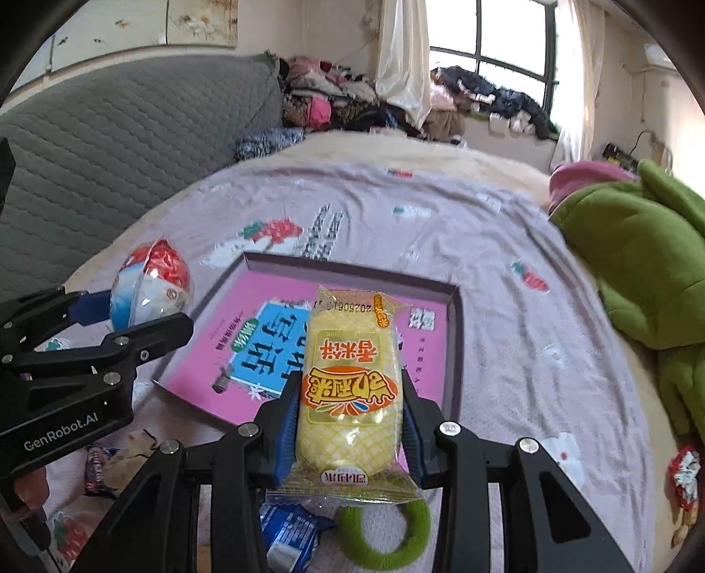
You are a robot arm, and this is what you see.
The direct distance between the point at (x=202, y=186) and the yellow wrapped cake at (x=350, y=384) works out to 81.7 centimeters.
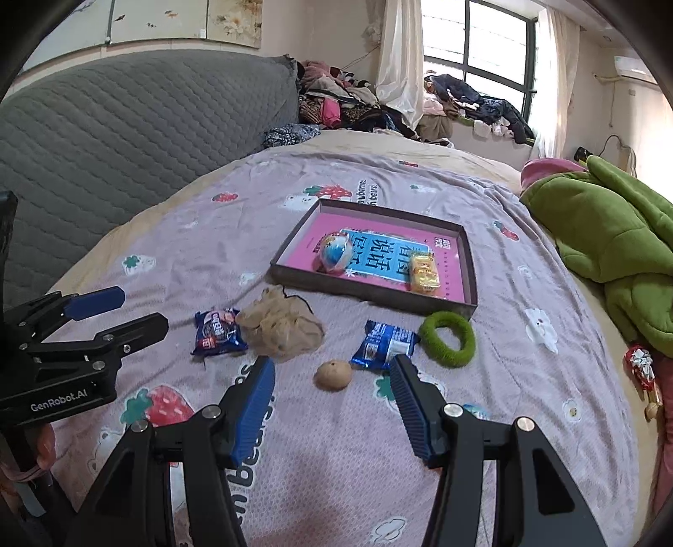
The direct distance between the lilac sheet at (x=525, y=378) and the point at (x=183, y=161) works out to 106.3 centimeters.
